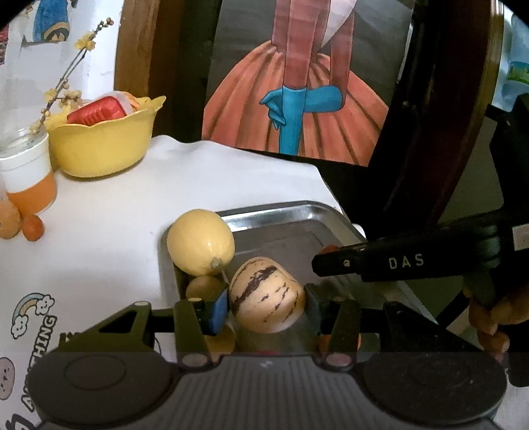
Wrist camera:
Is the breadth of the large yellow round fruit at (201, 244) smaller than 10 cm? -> Yes
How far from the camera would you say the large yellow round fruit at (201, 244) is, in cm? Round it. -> Roughly 18 cm from the viewpoint.
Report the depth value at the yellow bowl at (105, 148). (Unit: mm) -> About 263 mm from the camera.
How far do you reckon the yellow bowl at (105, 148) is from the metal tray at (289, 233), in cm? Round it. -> 27 cm
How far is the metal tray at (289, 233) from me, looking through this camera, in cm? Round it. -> About 27 cm from the camera.
